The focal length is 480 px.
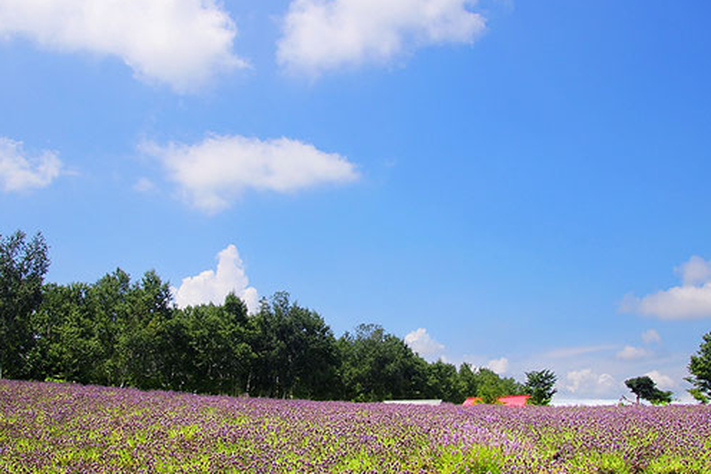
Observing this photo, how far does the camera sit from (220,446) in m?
7.12

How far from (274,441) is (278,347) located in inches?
1781

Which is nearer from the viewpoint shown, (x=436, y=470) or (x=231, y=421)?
(x=436, y=470)

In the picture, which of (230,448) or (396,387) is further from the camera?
(396,387)

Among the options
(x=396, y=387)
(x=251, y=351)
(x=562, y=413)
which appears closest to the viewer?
(x=562, y=413)

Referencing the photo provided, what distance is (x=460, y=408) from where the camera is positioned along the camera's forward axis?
42.8ft

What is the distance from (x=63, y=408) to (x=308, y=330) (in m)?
45.2

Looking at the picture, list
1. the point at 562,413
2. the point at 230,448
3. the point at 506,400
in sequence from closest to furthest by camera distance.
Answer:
the point at 230,448, the point at 562,413, the point at 506,400

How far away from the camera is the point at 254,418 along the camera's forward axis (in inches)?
375

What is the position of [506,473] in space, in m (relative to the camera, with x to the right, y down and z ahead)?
(1.66, 2.60, 5.27)

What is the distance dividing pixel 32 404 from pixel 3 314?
2436 centimetres

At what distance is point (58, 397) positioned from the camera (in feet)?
44.4

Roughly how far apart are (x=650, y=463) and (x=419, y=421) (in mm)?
3737

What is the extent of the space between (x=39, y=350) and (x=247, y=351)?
16.5m

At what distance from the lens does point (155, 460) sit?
6541 mm

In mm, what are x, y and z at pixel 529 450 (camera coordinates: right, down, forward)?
(2241, 2751, 6178)

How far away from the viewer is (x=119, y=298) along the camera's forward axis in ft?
156

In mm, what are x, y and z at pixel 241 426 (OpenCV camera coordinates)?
(-1996, 3332, 8554)

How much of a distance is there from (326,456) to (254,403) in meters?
7.70

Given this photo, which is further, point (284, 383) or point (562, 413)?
point (284, 383)

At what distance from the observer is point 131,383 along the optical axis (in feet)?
130

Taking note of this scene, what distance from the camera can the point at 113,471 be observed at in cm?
616

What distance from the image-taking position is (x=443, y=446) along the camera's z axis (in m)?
6.29
